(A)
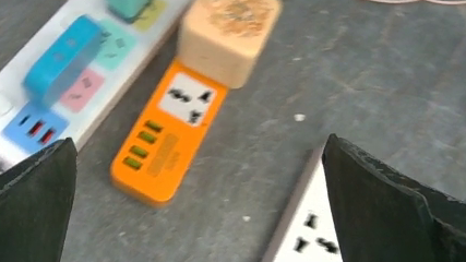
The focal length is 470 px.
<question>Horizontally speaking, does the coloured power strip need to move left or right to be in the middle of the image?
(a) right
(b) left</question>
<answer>a</answer>
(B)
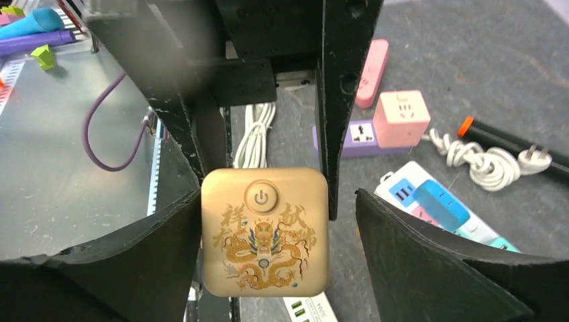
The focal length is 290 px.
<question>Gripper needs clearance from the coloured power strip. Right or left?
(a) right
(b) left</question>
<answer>b</answer>
